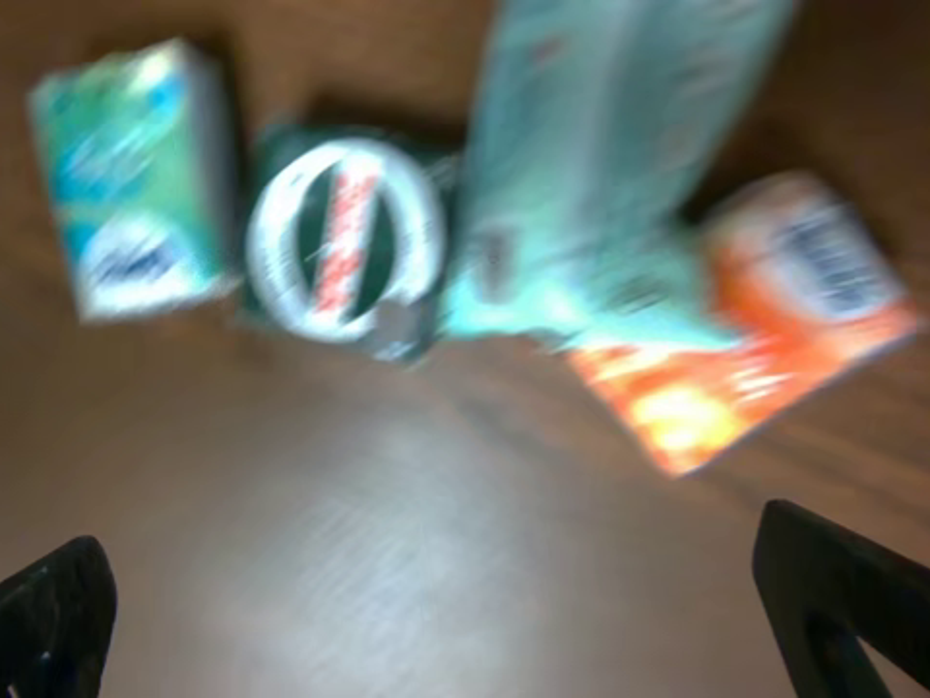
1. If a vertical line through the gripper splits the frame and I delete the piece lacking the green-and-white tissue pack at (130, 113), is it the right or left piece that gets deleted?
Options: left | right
right
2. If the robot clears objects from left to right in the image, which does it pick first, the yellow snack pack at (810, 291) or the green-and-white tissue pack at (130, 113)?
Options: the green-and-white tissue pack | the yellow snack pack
the green-and-white tissue pack
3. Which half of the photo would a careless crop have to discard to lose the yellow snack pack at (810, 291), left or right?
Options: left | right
right
